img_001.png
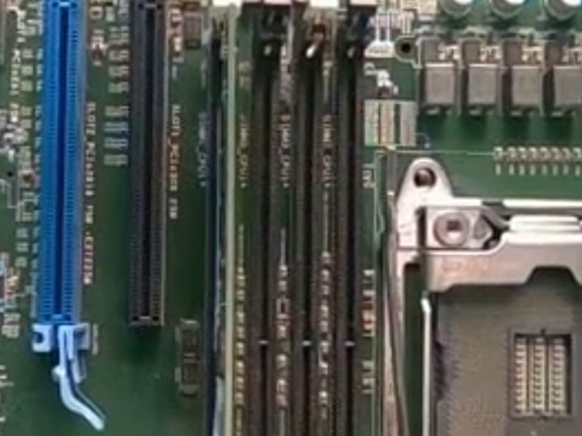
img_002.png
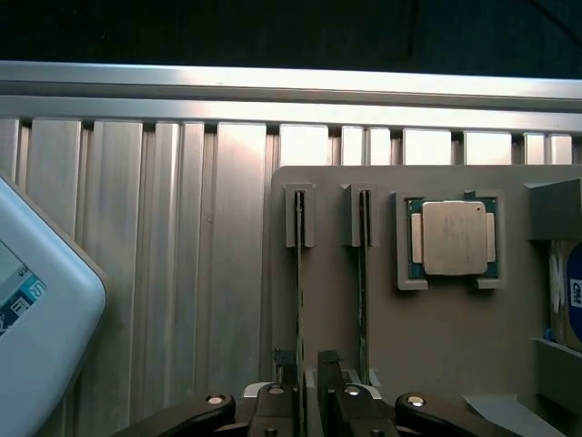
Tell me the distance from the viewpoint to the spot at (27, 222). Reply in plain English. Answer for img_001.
Somewhere near 8.2 inches.
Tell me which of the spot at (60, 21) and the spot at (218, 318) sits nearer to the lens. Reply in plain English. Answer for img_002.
Should be the spot at (218, 318).
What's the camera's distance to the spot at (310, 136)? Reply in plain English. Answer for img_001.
Approximately 8.5 inches.
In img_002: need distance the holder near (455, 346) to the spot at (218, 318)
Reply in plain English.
The distance is about 5.8 inches.
